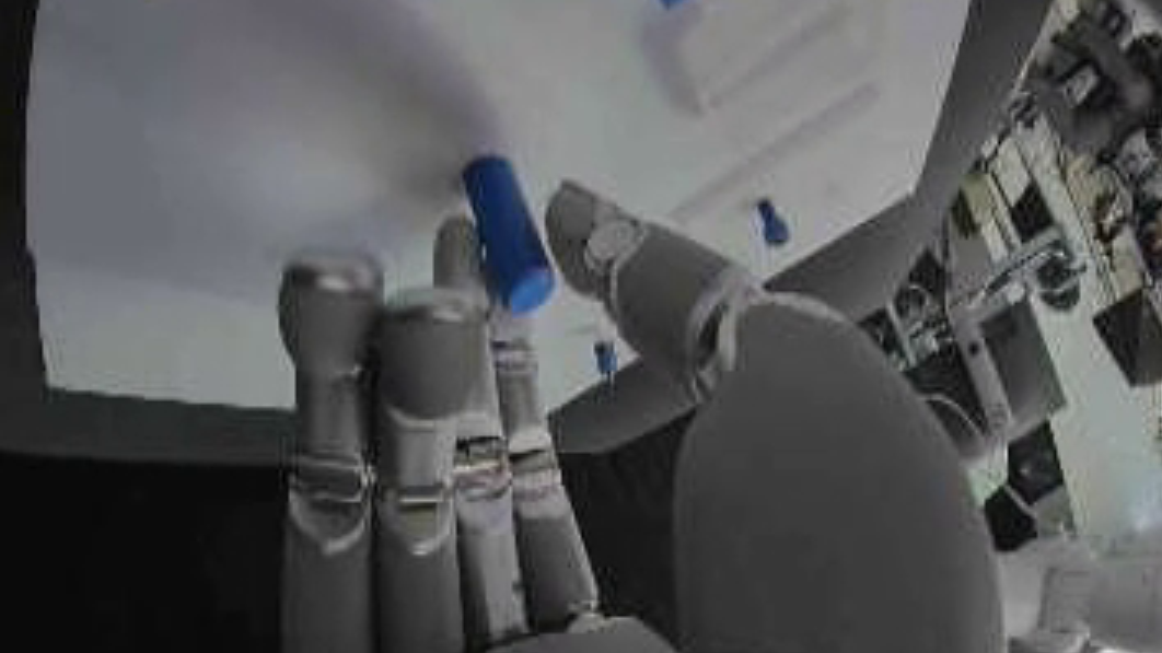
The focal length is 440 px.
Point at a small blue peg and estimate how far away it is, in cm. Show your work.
Position in the image: (510, 234)
Endpoints: (476, 162), (533, 313)
Apparent size = √((533 − 476)² + (313 − 162)²) = 161 px
Actual size ≈ 4.2 cm
Depth = focal length × actual size / apparent size = 440 × 4.2 / 161 = 11.5 cm
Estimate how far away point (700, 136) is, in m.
0.17
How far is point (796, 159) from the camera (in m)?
0.19
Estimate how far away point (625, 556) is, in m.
1.43
